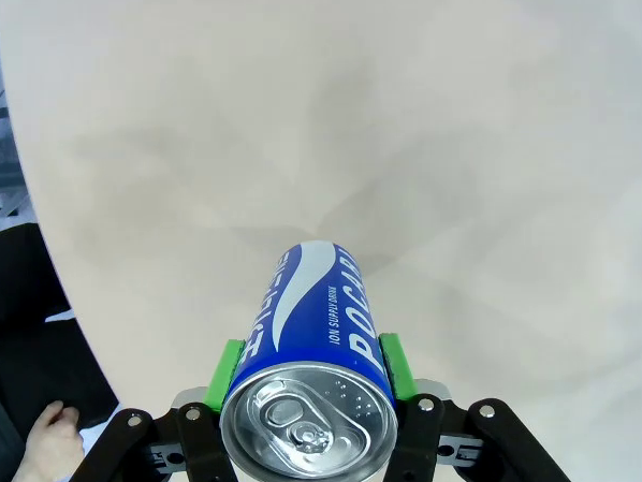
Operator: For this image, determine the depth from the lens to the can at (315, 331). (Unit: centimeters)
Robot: 11.3 centimeters
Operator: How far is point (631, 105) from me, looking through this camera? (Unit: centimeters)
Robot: 22.6 centimeters
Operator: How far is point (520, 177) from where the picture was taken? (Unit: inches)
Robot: 9.6 inches
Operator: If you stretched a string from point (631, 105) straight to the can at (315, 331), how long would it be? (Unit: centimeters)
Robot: 30.6 centimeters
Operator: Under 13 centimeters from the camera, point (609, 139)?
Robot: No
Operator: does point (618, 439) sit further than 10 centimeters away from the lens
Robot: Yes
